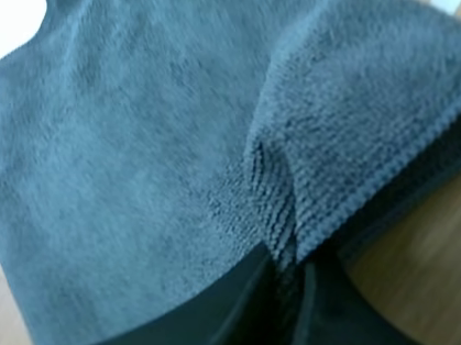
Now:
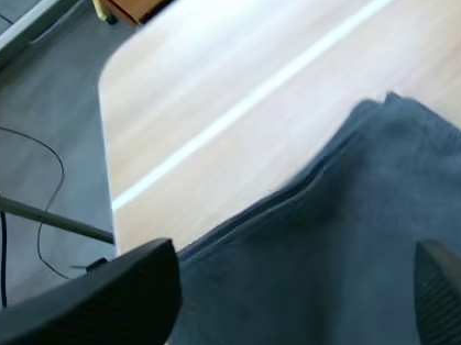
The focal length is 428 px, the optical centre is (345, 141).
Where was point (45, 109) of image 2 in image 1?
out of view
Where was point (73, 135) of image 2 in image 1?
out of view
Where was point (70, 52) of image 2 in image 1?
out of view
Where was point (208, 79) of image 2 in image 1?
out of view
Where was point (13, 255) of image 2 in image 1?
out of view
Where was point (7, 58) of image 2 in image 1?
out of view
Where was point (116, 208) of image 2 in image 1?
out of view
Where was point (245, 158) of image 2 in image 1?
out of view
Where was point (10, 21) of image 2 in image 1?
out of view
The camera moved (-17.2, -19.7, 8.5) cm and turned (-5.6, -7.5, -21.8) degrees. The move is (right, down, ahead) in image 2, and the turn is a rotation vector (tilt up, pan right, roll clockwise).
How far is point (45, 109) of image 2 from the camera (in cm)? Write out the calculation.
Match in image 1: out of view, so can't triangulate
Depth by eye ≈ 185.8 cm
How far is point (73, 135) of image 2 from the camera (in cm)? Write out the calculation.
Match in image 1: out of view, so can't triangulate
Depth by eye ≈ 164.9 cm
